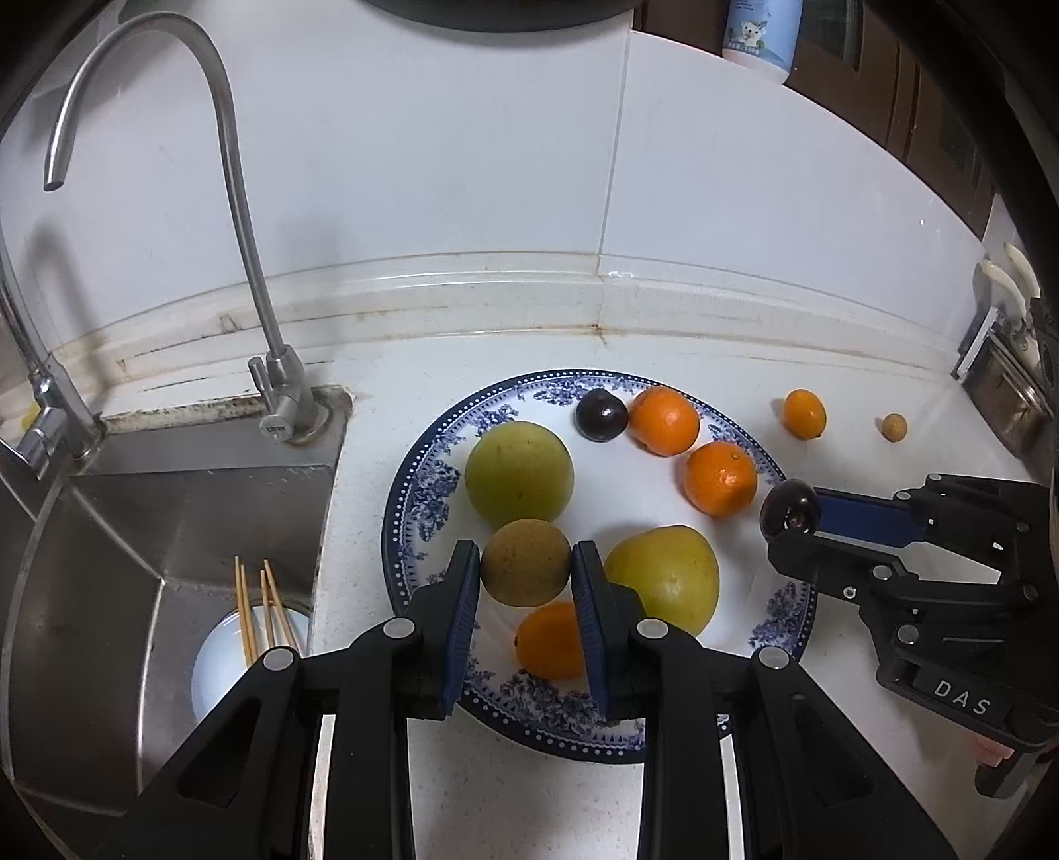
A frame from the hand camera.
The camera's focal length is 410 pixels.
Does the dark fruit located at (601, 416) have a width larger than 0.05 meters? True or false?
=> False
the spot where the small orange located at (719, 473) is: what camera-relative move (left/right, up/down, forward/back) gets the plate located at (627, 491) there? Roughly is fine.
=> Right: 0.04 meters / up: 0.01 meters / back: 0.02 meters
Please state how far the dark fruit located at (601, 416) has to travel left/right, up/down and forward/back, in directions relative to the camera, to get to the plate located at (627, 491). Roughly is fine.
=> Right: 0.01 meters / down: 0.04 meters / back: 0.01 meters
